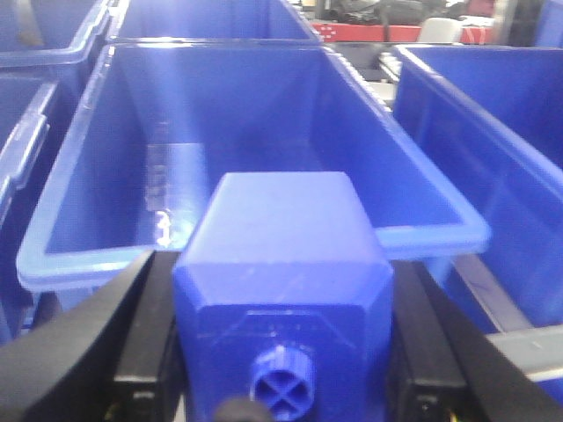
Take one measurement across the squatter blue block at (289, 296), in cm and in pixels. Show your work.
Physical size ≈ 4.2 cm
Opposite edges: (174, 296), (391, 296)
Apparent size = 391 − 174 = 217 px
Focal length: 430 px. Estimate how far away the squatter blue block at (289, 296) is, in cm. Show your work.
Depth = focal length × physical size ÷ apparent size = 430 × 4.2 ÷ 217 = 8.3 cm
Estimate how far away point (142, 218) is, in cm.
58.5
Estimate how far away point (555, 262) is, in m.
0.42
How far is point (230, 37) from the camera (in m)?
1.07
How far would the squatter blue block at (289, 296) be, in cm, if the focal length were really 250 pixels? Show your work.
Depth = focal length × physical size ÷ apparent size = 250 × 4.2 ÷ 217 = 4.8 cm
